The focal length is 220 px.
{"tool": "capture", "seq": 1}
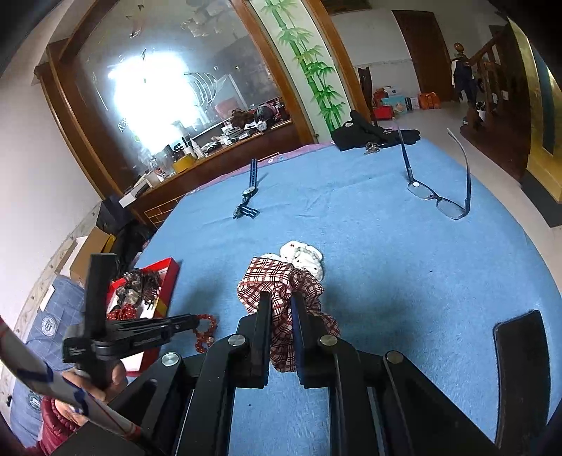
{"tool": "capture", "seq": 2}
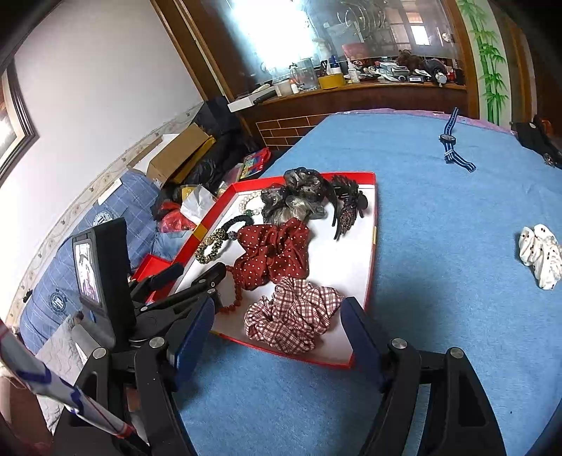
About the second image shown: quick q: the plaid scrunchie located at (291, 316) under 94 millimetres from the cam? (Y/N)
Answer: N
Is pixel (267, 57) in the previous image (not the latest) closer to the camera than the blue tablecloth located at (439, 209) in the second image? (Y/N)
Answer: N
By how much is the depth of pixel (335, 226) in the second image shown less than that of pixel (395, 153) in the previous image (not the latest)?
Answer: 172 millimetres
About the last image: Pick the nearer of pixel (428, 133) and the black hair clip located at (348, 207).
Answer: The black hair clip located at (348, 207)
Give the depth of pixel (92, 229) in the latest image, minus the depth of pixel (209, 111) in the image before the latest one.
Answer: -784 millimetres
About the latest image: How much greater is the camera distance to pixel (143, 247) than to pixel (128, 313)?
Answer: 915 millimetres
